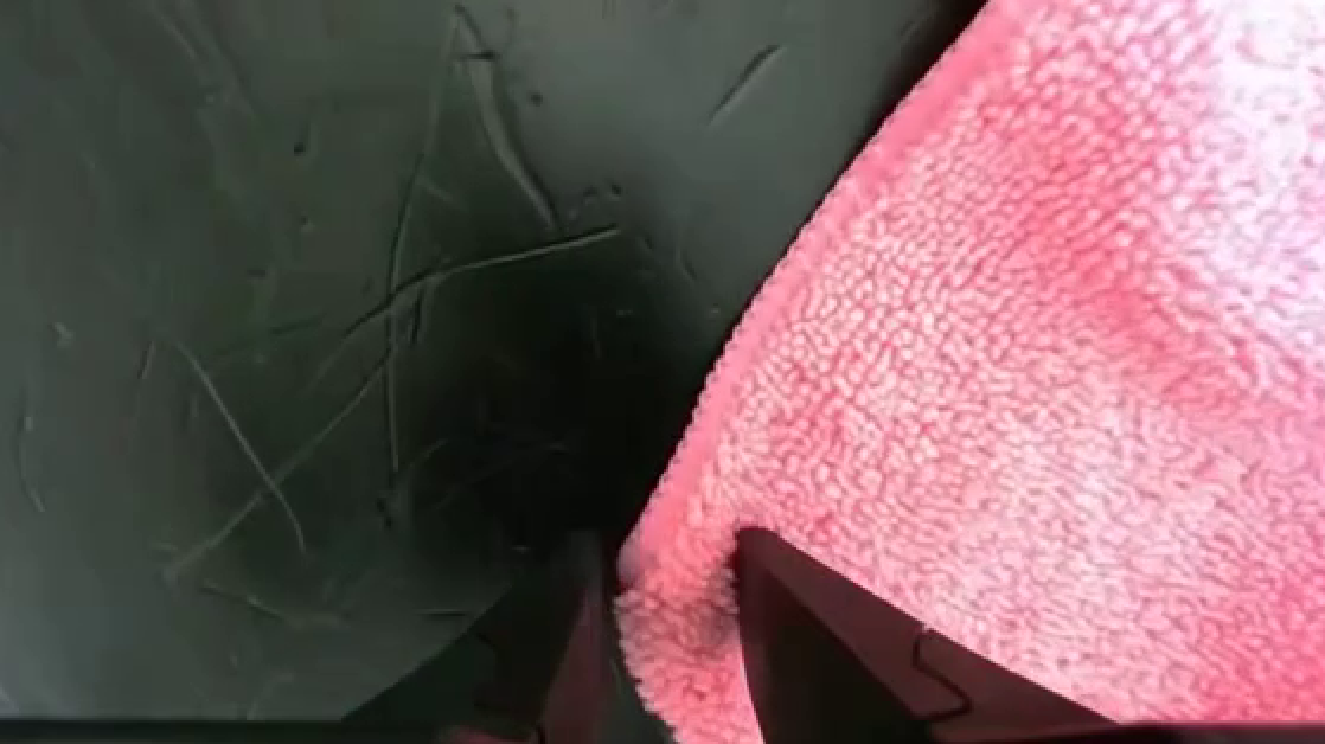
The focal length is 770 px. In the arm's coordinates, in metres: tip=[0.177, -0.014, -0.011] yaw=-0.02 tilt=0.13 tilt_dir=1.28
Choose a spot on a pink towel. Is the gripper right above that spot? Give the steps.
Pink towel: at (1022, 413)
Where the gripper would land: (664, 559)
Offset right in the picture ≈ 0.048 m
Offset up in the picture ≈ 0.022 m
Picture right, in the arm's axes = (cos(yaw), sin(yaw)) = (cos(-0.02), sin(-0.02)) = (1.000, -0.020)
Picture up, in the arm's axes = (-sin(yaw), cos(yaw)) = (0.020, 1.000)
Move = offset right × picture right + offset up × picture up = 0.048 × (1.000, -0.020) + 0.022 × (0.020, 1.000) = (0.048, 0.021) m
Target = tip + move = (0.177, -0.014) + (0.048, 0.021) = (0.225, 0.007) m
Distance to move = √(0.048² + 0.021²) = 0.052 m
Lined up (within 0.02 m)? 0.052 ≥ 0.02, so no
